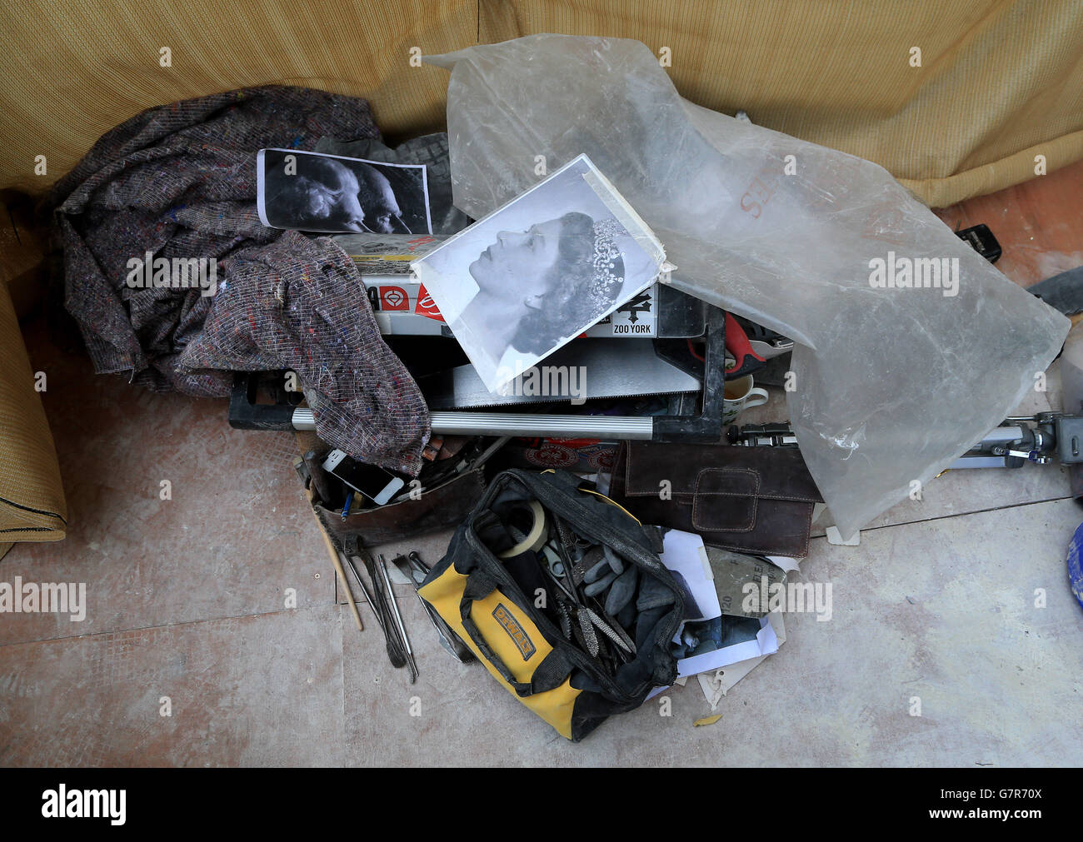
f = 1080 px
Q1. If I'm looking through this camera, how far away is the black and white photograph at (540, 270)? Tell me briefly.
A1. Estimated at 4.5 ft.

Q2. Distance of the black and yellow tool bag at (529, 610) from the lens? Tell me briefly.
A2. About 4.8 ft.

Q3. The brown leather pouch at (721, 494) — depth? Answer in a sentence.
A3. The depth is 5.2 ft.

